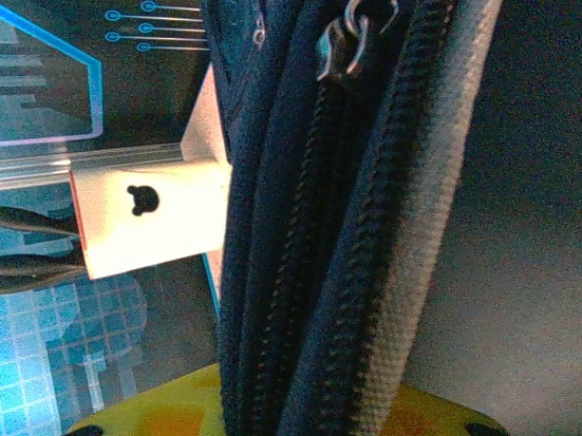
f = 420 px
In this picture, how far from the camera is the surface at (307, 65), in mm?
66
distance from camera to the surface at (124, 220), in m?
0.525
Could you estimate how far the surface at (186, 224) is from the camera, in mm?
560
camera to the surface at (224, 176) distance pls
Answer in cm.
59.9
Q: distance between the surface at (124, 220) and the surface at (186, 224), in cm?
8.1
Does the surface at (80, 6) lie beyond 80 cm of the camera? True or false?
False
